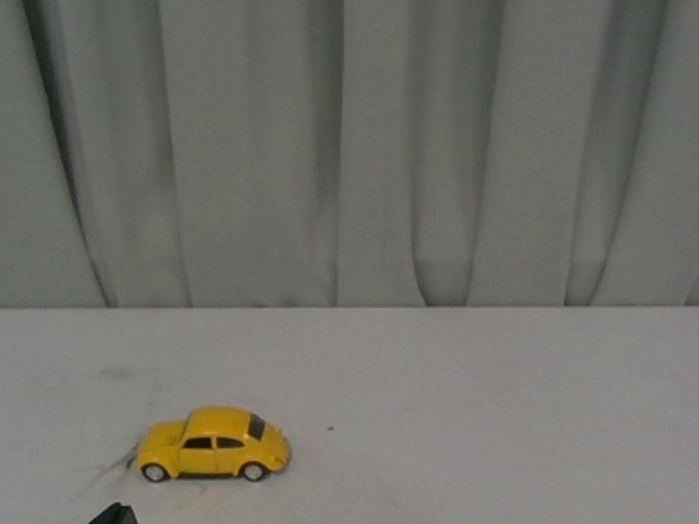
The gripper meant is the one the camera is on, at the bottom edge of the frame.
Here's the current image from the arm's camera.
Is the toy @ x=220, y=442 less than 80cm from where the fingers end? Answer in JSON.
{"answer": true}

